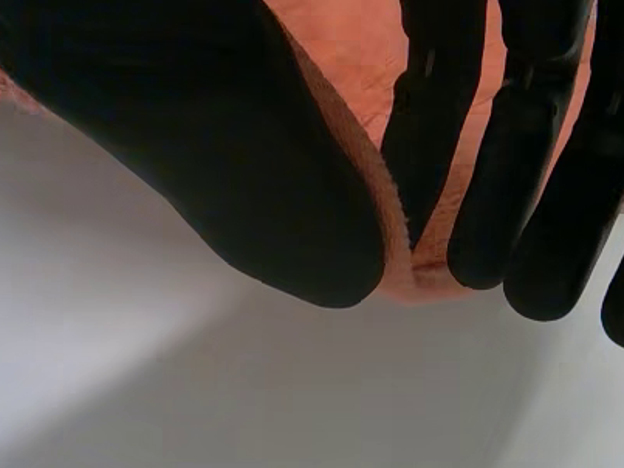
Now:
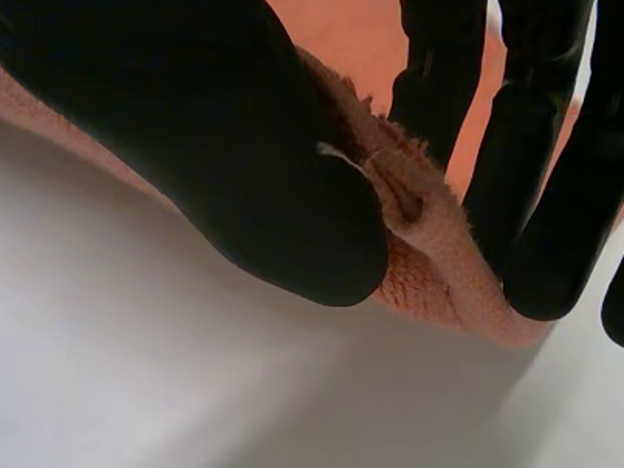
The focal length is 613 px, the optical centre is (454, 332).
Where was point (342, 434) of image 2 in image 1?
[310, 343]
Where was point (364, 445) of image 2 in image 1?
[332, 356]
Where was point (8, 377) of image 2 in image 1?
out of view
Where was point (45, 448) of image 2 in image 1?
out of view
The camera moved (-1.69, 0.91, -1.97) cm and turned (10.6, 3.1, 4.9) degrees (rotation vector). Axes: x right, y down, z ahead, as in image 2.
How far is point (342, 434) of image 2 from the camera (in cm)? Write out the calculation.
Same point in image 1: (310, 343)
Lens distortion: small
Corrected for the turn = (310, 343) rotated by (-10.6, -3.1, -4.9) degrees = (277, 473)
Shift in x = 277 - 342 = -65 px
Pixels from centre = 277 - 454 = -177 px
Depth = (focal length * move right - pixels from centre * move ahead) / shift = (613 * (-1.69) - (-177) * (-1.97)) / (-65) = (-1035.97 - 348.69) / (-65) = -1384.66 / (-65) = 21.3 cm
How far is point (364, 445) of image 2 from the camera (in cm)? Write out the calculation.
Same point in image 1: (332, 356)
Lens distortion: small
Corrected for the turn = (332, 356) rotated by (-10.6, -3.1, -4.9) degrees = (301, 485)
Shift in x = 301 - 364 = -63 px
Pixels from centre = 301 - 454 = -153 px
Depth = (focal length * move right - pixels from centre * move ahead) / shift = (613 * (-1.69) - (-153) * (-1.97)) / (-63) = (-1035.97 - 301.41) / (-63) = -1337.38 / (-63) = 21.2 cm
